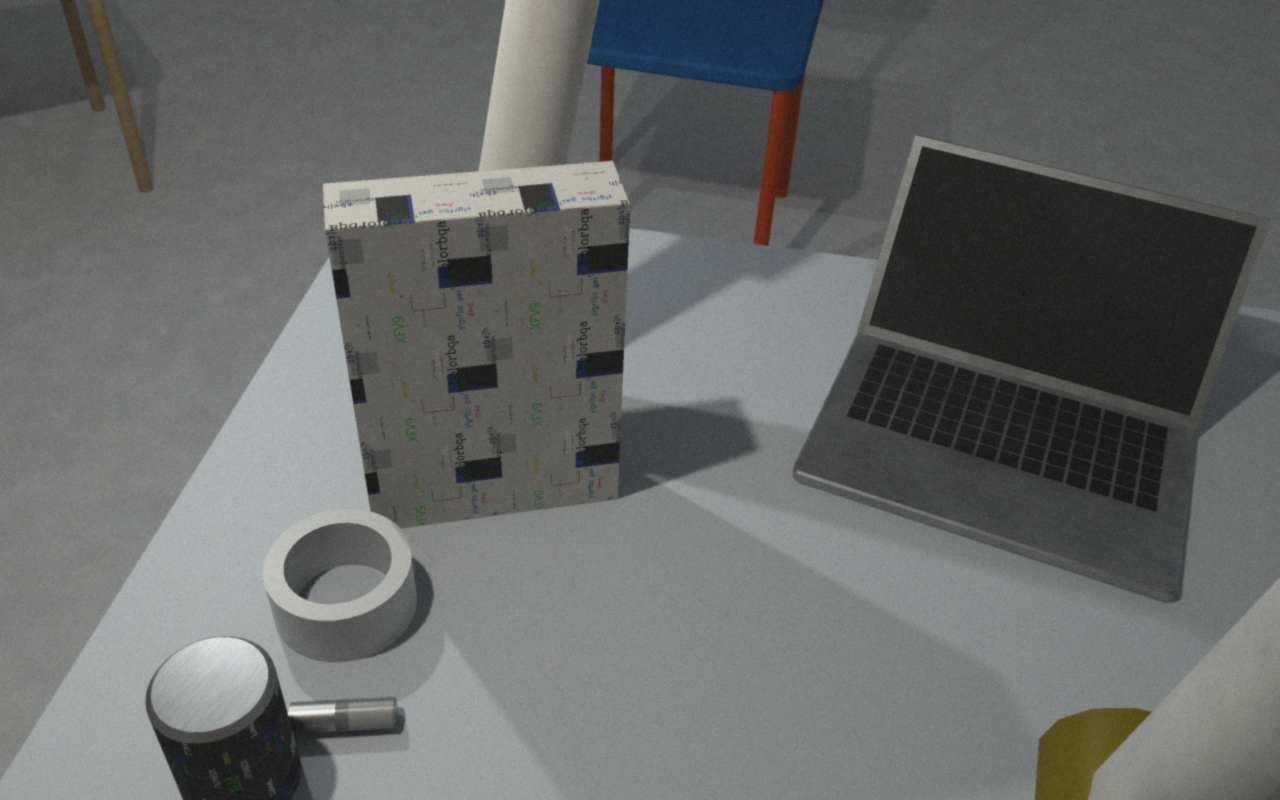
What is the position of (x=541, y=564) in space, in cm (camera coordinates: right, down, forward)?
(-7.6, 12.7, 91.4)

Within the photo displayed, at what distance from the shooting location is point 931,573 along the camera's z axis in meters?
0.924

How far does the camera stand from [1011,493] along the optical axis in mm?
976

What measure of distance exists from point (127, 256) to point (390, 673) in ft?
5.453

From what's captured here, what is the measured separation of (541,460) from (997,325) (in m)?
0.455

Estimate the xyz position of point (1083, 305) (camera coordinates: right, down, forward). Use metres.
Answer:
(0.400, -0.085, 1.063)

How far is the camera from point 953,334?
1.101 m

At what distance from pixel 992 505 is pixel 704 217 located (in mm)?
1520

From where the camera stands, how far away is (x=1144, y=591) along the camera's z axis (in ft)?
2.994

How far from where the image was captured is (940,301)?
1.101 meters

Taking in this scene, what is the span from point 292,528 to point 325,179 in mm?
1724

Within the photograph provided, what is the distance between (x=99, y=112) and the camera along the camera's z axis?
2.616 meters

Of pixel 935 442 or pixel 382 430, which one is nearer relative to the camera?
pixel 382 430

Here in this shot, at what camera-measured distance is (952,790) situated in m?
0.785

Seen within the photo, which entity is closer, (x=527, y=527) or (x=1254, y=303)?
(x=527, y=527)

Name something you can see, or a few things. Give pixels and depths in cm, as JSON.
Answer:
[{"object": "battery", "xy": [343, 715], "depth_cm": 78.5}]

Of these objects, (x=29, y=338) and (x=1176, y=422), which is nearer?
(x=1176, y=422)

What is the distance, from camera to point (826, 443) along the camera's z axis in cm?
101.1
